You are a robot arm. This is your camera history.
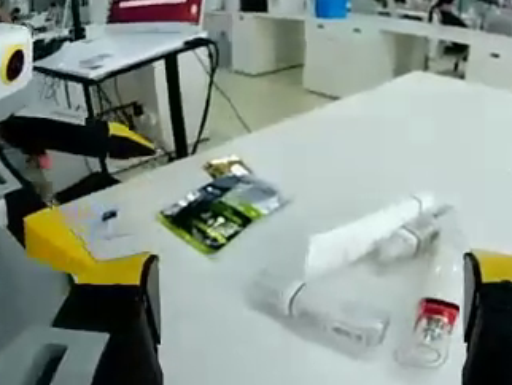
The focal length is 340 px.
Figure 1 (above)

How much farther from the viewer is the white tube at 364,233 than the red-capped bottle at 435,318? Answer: 9.9 cm
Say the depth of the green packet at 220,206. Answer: 43.3 cm
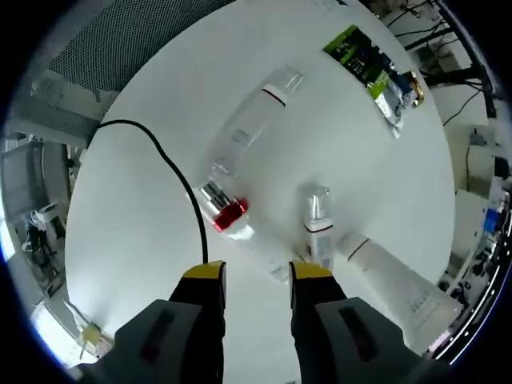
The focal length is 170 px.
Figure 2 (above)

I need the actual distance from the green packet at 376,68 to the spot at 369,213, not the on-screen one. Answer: 20.9 cm
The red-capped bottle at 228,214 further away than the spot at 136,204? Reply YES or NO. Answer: NO
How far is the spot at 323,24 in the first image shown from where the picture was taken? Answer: 262.3 cm
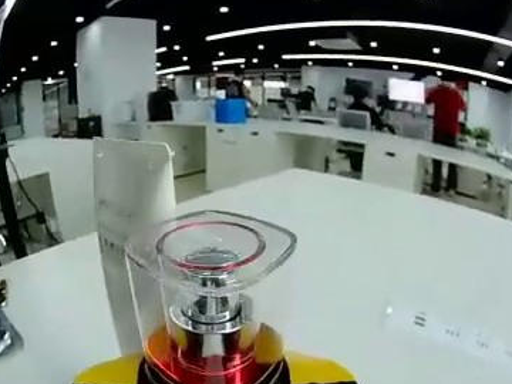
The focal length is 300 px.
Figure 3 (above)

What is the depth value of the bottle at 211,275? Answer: 6.9 cm
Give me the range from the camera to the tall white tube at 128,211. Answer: 10.2 cm
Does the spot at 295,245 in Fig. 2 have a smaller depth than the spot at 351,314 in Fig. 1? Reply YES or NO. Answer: YES
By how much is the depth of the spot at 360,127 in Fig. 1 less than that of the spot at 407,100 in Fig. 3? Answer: 342.3 cm
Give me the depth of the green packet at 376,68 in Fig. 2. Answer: 14.7 cm
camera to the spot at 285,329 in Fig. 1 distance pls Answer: 27.9 cm
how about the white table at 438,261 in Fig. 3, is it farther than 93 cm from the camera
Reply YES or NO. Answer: NO
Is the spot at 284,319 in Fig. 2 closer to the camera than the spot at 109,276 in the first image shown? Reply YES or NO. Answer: NO
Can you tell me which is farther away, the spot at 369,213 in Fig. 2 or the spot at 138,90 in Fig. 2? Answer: the spot at 369,213 in Fig. 2
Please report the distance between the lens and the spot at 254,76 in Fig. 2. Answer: 15.0 cm
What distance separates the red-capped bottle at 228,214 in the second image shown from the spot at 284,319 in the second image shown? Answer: 23.4 cm
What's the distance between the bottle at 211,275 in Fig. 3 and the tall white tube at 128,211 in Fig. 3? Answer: 5.0 cm
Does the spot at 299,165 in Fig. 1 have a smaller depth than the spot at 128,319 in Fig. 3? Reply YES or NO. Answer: NO
